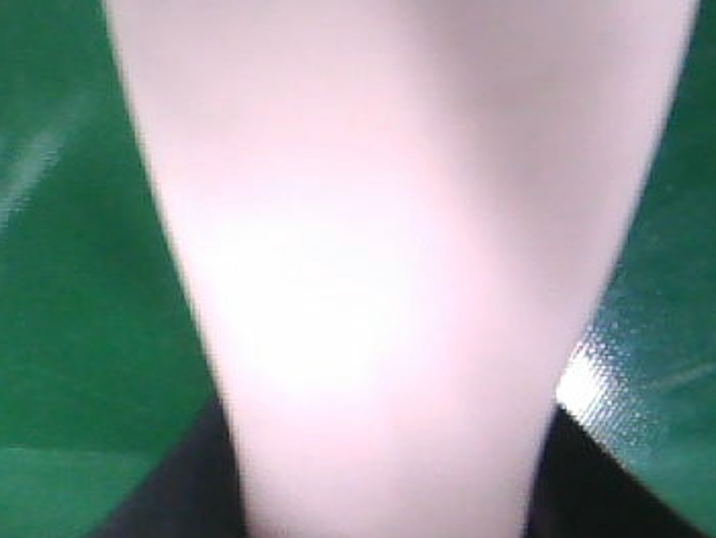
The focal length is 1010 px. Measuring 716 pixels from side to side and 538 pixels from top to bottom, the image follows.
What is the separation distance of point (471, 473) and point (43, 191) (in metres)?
0.094

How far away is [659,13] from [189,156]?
70 mm

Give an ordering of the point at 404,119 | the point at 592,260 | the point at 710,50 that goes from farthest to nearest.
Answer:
the point at 710,50 → the point at 592,260 → the point at 404,119

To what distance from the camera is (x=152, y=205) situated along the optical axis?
0.156 meters

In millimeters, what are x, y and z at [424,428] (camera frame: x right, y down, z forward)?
(6, 15, 97)

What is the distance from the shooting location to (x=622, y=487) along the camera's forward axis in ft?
0.285

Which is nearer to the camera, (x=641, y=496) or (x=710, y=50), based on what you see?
(x=641, y=496)

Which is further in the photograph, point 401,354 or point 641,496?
point 401,354

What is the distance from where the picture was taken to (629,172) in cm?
13.7

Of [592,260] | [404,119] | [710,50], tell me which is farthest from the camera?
[710,50]

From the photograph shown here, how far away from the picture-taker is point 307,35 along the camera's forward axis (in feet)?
0.246

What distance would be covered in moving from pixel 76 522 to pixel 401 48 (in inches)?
5.89

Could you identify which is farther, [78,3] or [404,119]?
[78,3]

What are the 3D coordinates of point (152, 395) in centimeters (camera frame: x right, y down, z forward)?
(-3.6, 2.2, 18.0)

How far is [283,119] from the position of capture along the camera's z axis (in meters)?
0.078

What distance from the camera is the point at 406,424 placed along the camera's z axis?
9.9 cm

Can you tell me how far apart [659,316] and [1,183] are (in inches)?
4.16

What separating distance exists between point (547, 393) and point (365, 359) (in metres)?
0.028

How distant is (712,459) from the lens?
181mm

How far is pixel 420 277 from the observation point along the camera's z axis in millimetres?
81

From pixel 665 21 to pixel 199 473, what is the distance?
8.2 centimetres

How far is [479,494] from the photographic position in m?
0.085

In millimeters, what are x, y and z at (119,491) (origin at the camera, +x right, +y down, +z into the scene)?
(-44, 41, 192)
